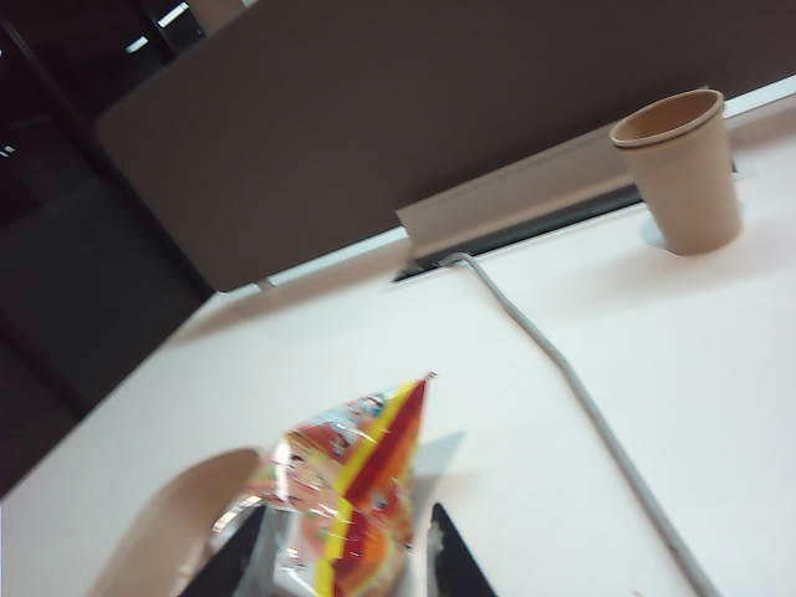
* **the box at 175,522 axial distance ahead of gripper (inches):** 7.9
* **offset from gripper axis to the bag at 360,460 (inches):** left 0.8 and down 6.4
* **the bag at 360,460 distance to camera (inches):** 12.5
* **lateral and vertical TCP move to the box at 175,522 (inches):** left 6.4 and down 10.9
